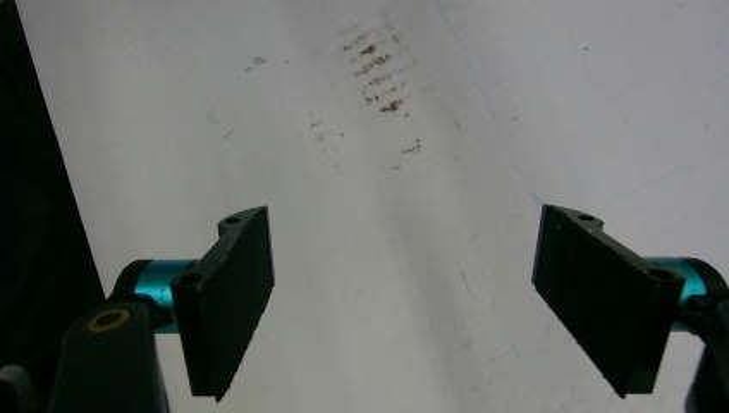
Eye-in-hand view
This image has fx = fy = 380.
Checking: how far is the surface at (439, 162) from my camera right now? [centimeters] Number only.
25.7

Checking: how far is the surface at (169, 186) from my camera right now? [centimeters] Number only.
26.8

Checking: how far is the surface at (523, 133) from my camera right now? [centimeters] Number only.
25.6

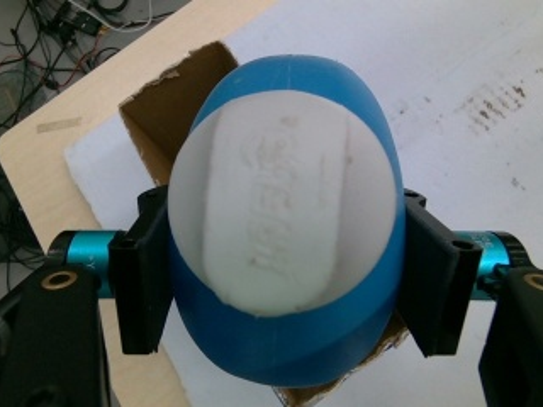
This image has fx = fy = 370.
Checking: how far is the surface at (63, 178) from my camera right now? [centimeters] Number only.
46.6

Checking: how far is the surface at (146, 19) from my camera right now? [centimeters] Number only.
123.9

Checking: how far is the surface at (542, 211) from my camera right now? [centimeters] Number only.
39.8

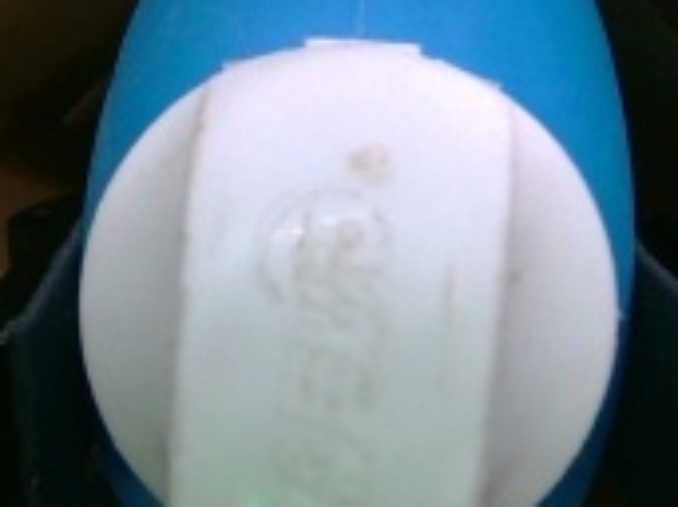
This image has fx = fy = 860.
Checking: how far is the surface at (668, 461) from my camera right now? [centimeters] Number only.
8.8

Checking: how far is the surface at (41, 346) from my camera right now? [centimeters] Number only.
7.8

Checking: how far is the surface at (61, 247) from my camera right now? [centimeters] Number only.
8.9

